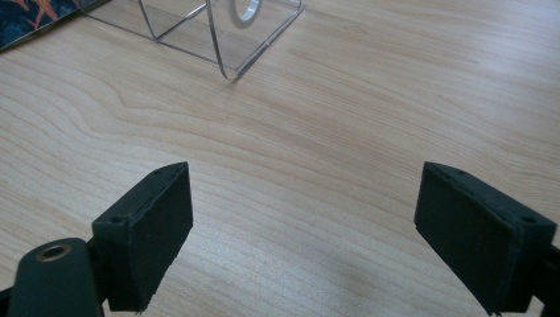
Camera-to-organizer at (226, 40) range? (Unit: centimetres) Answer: 23.2
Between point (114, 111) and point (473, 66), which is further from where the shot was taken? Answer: point (473, 66)
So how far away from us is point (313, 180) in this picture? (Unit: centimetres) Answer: 16.0
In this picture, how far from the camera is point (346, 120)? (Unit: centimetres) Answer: 18.7
